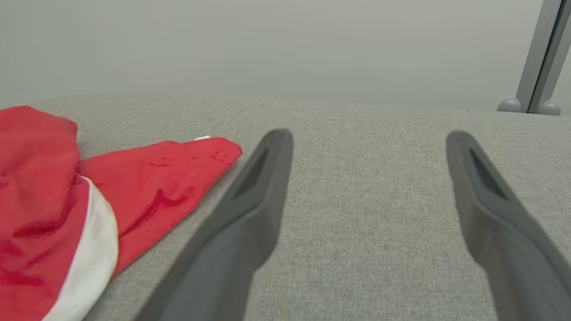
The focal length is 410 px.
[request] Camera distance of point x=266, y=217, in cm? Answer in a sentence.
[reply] In this image, the depth of point x=266, y=217 is roughly 8.6 cm.
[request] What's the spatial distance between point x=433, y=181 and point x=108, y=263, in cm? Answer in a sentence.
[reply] As the crow flies, point x=433, y=181 to point x=108, y=263 is 20.1 cm.
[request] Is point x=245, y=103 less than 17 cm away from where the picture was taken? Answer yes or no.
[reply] No.
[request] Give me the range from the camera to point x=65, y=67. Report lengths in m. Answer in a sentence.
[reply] Point x=65, y=67 has a depth from the camera of 0.800 m.
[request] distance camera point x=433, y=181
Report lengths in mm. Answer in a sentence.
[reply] The camera sees point x=433, y=181 at a depth of 280 mm.
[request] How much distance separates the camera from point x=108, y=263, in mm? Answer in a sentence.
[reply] From where the picture was taken, point x=108, y=263 is about 235 mm away.
